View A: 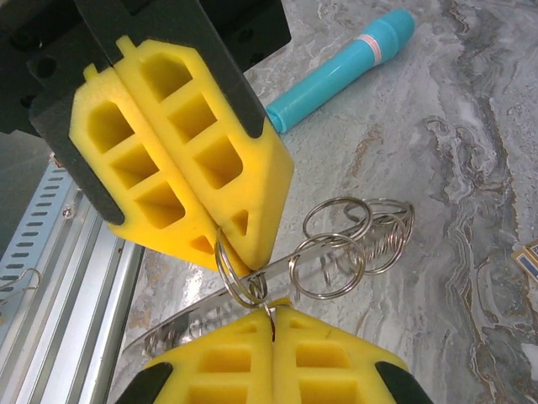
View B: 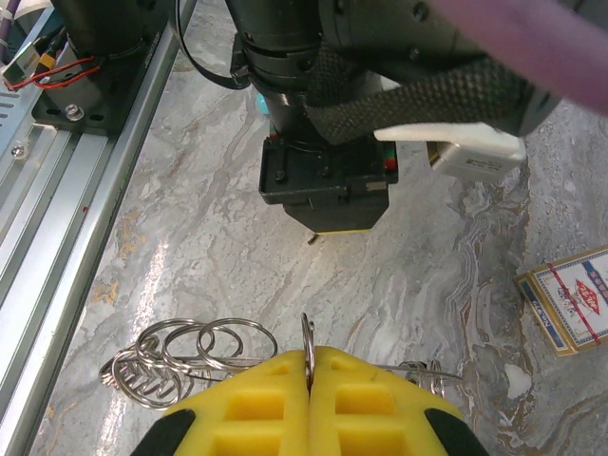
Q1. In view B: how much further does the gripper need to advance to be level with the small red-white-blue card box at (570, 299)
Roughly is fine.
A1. approx. 137 mm

